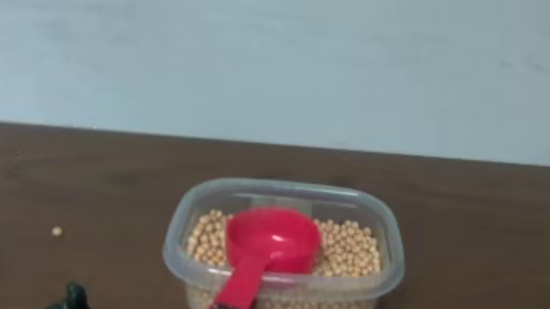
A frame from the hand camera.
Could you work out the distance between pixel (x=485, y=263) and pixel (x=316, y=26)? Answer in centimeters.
About 31.4 centimeters apart.
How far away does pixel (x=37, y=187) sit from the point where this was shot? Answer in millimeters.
516 millimeters or so.
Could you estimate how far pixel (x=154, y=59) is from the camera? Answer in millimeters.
Roughly 596 millimeters from the viewpoint.
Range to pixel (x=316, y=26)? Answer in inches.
About 22.9 inches.
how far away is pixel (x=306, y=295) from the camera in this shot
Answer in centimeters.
Depth: 30.9 centimeters.
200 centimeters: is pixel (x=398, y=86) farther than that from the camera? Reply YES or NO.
NO
